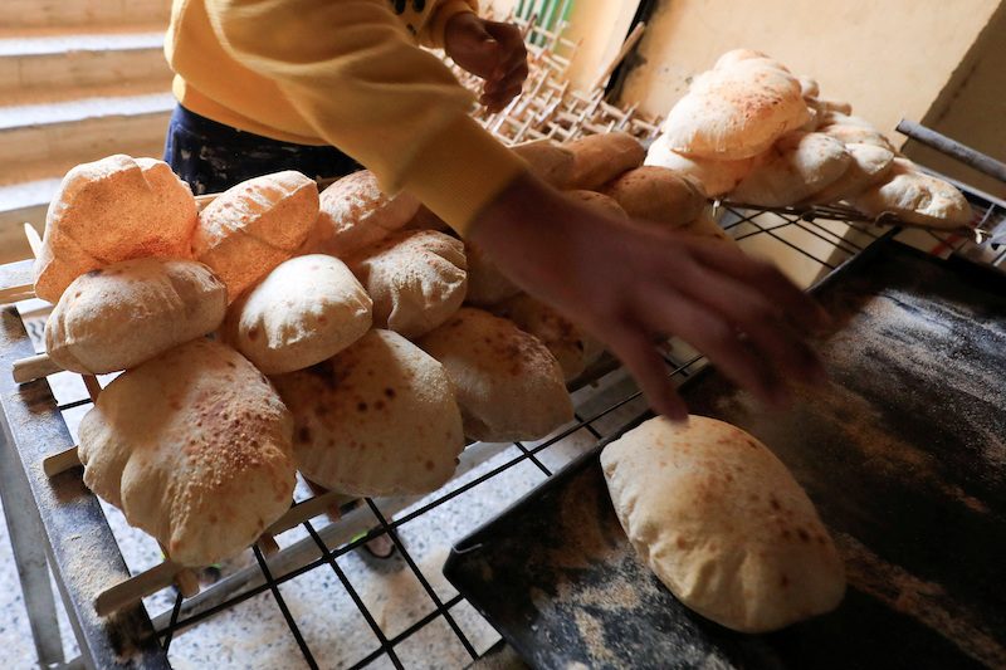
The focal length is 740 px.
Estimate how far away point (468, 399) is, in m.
0.475
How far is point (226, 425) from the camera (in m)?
0.375
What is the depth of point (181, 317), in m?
0.399
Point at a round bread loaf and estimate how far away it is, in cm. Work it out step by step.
Location: (722, 524)
Opposite edges: (621, 439), (830, 610)
Apparent size = √((830 - 621)² + (610 - 439)²) = 270 px
Actual size ≈ 16.0 cm
Distance = focal length × actual size / apparent size = 740 × 16.0 / 270 = 43.9 cm
